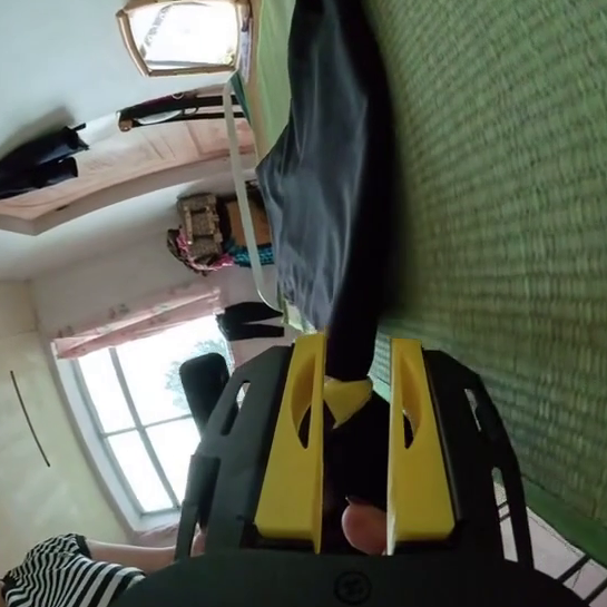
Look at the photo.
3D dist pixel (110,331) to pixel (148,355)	0.6 m
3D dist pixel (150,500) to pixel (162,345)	2.8 m
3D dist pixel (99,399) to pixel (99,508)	1.7 m
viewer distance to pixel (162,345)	4.0 m
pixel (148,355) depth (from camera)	4.0 m
